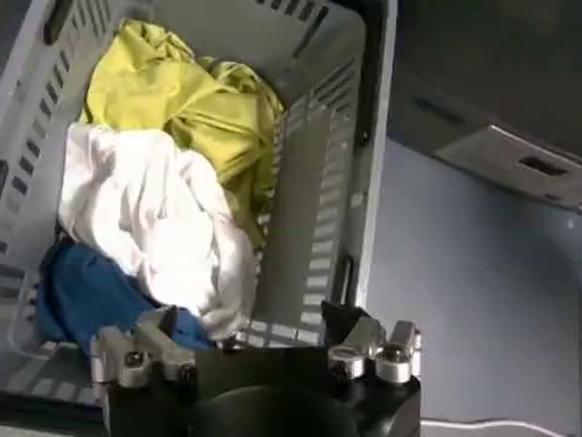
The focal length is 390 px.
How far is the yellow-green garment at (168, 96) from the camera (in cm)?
54.7
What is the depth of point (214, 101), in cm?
56.7
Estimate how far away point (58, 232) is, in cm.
49.2
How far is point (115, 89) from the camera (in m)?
0.530
